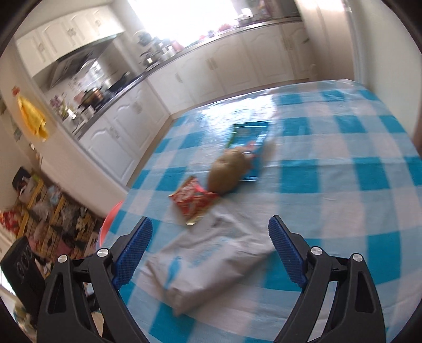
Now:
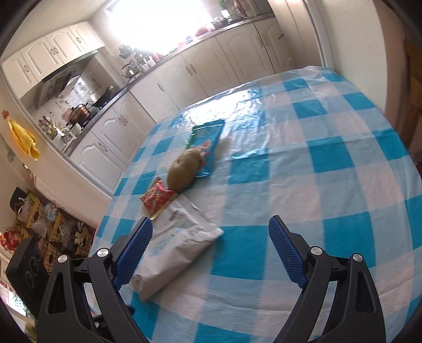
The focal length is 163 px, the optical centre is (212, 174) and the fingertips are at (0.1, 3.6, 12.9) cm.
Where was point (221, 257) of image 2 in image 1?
[275, 270]
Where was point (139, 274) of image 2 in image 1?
[176, 287]
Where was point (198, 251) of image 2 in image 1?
[252, 264]
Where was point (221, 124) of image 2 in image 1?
[265, 126]
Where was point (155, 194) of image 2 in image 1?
[194, 195]
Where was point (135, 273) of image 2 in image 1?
[170, 285]
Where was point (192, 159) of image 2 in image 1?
[239, 160]
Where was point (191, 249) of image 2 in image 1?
[244, 262]
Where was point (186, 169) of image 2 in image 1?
[233, 170]
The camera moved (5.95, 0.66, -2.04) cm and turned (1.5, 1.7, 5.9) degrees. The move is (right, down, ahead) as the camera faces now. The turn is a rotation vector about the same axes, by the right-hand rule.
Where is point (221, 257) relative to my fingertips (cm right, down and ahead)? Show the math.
Match in image 1: (275, 270)
Lens distortion: too large to triangulate
Depth by eye ≈ 15.6 cm
Right of the camera ≈ 1.0 cm
Down from the camera ≈ 8.7 cm
Offset = (right, down, depth) - fingertips = (1.0, 8.7, 15.6) - (0.1, 3.6, 12.9) = (0.9, 5.1, 2.7) cm
Between the fingers? no
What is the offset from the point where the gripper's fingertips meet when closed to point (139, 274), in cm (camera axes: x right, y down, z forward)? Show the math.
Match in image 1: (176, 287)
Lens distortion: too large to triangulate
Depth by eye ≈ 15.8 cm
Right of the camera ≈ -8.9 cm
Down from the camera ≈ 12.1 cm
Offset = (right, down, depth) - fingertips = (-8.9, 12.1, 15.8) - (0.1, 3.6, 12.9) = (-9.0, 8.5, 2.9) cm
Between the fingers? no
